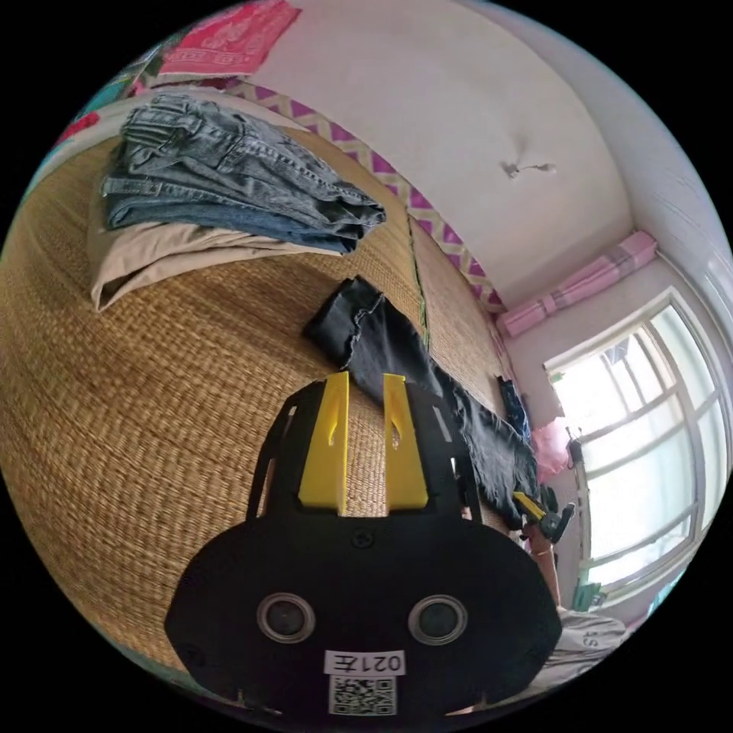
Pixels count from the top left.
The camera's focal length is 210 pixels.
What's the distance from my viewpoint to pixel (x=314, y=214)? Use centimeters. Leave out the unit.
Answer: 35.0
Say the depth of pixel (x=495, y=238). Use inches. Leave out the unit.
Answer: 89.0
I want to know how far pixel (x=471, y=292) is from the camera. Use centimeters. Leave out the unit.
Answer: 253.4
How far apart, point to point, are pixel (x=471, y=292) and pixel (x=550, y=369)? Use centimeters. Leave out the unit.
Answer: 153.7
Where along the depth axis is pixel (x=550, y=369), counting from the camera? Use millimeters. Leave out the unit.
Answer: 2307
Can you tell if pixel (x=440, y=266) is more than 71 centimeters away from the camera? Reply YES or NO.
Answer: YES
